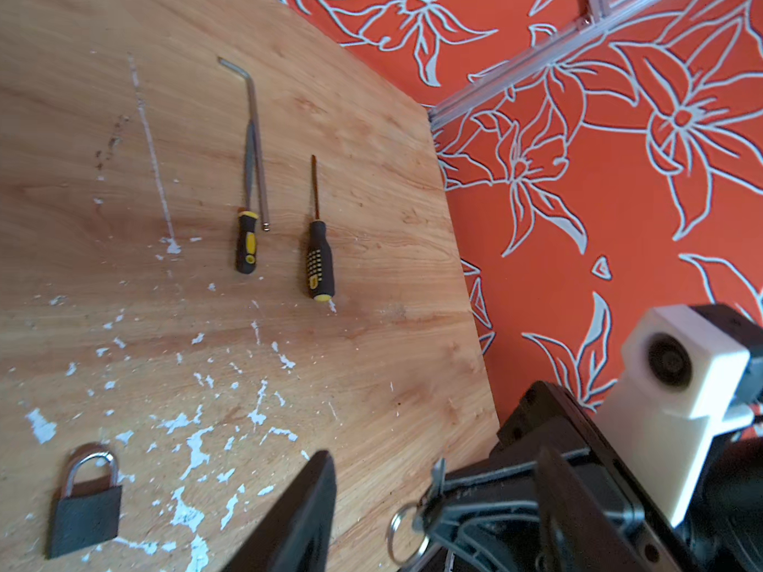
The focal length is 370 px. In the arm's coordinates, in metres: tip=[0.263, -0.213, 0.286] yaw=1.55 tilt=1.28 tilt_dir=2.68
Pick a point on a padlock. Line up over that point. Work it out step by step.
Padlock: at (85, 520)
Spot straight below the gripper: (61, 500)
Error right in the image ~ 0.015 m
Error up in the image ~ -0.009 m
Image right, in the arm's axes = (cos(yaw), sin(yaw)) = (cos(1.55), sin(1.55)) = (0.021, 1.000)
Image up, in the arm's axes = (-sin(yaw), cos(yaw)) = (-1.000, 0.021)
Move = error right * image right + error up * image up = 0.015 * (0.021, 1.000) + (-0.009) * (-1.000, 0.021) = (0.009, 0.015) m
Goal = tip + move = (0.263, -0.213) + (0.009, 0.015) = (0.272, -0.198) m
Distance to move = sqrt(0.009**2 + 0.015**2) = 0.017 m
Lined up to begin with (within 0.02 m)? 0.017 < 0.02, so yes
